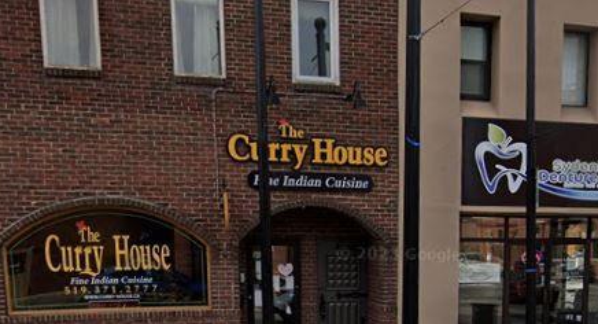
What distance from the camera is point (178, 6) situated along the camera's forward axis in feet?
24.4

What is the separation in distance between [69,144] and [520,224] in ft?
25.9

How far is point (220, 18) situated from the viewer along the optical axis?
7.50 metres

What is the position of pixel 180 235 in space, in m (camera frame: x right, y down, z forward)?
(-1.84, 1.14, 7.49)

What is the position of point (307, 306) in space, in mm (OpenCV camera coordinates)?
(148, 2503, 8347)

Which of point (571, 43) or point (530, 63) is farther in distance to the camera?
point (571, 43)

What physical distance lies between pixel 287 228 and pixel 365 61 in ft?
9.86

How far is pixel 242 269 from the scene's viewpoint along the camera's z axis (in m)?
8.14

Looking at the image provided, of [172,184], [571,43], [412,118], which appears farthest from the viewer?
[571,43]

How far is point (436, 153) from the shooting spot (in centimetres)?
811

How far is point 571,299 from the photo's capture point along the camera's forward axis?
970 centimetres

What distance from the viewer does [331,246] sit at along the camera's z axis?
8.40 m

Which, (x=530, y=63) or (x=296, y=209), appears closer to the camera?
(x=530, y=63)

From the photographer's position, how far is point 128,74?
714 cm

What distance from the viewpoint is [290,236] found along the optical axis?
826 cm

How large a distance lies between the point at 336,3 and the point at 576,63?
15.3 feet

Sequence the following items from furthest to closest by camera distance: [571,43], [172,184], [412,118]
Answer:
1. [571,43]
2. [172,184]
3. [412,118]

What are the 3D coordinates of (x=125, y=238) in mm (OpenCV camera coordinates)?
(-2628, 1158, 7326)

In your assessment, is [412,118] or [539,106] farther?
[539,106]

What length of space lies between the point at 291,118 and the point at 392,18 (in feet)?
7.65

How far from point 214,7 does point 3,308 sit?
5.34 m

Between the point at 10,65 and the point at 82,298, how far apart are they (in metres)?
3.48

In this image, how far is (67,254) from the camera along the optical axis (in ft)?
23.4
